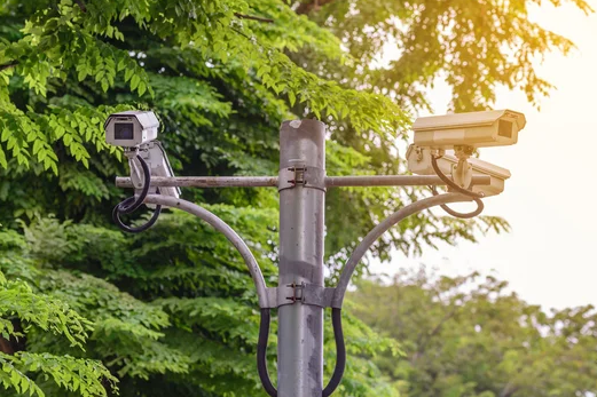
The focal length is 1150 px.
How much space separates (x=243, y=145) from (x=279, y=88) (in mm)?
9303

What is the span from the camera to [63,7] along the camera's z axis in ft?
28.3

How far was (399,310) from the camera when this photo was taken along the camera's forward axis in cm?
5447

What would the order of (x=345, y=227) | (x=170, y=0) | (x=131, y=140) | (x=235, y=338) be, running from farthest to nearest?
(x=345, y=227) > (x=235, y=338) > (x=170, y=0) > (x=131, y=140)

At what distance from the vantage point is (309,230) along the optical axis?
5.80 metres

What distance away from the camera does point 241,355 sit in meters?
14.9

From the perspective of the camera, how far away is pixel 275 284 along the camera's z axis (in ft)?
54.1

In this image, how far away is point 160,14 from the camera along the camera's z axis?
843 centimetres

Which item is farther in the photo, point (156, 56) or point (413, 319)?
point (413, 319)

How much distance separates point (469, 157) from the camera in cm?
591

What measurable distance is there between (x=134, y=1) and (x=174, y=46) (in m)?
8.56

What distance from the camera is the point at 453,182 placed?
5.91 m

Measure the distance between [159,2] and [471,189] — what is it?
313cm

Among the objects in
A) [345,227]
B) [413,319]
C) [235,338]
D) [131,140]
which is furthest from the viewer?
[413,319]

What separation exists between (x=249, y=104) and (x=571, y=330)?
46.8 m

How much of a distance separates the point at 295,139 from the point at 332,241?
47.6 feet

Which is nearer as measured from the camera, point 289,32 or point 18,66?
point 18,66

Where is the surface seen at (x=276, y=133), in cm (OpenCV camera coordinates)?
(-35, -105, 1844)

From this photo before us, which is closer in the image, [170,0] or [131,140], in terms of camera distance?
[131,140]

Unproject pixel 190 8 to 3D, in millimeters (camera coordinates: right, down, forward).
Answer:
(-745, -1315, 7960)

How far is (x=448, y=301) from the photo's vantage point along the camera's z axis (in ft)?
184

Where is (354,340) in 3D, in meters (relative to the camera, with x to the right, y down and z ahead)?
(0.85, 2.16, 17.47)

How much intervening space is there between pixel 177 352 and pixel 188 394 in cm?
192
